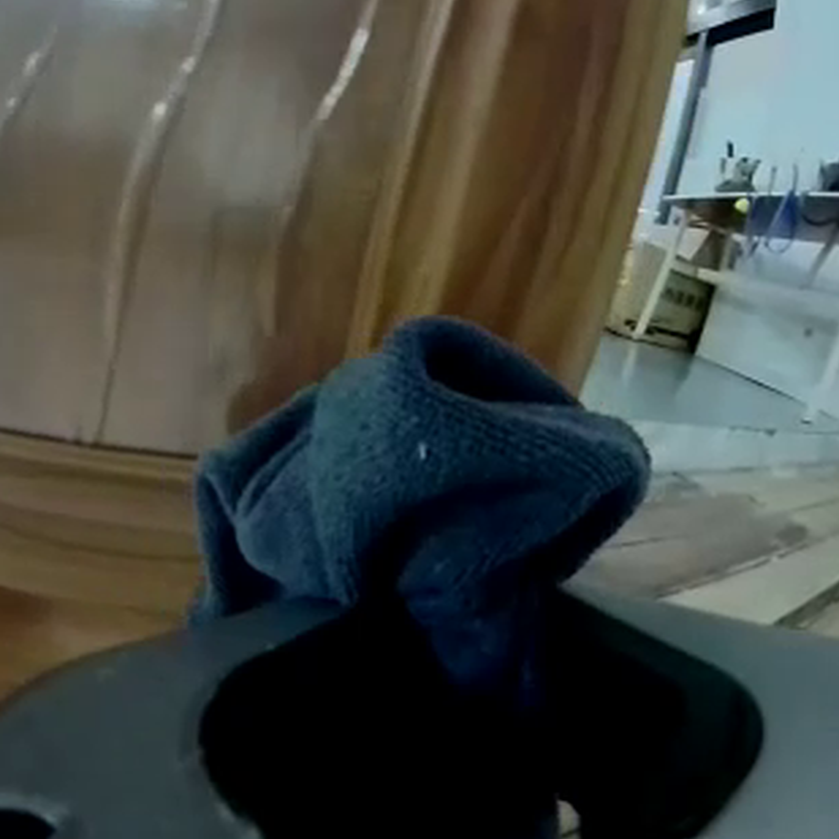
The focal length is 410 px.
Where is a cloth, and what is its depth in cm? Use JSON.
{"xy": [435, 479], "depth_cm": 6.7}
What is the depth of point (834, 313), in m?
1.394
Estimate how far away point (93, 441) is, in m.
0.080
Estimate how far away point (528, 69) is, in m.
0.074
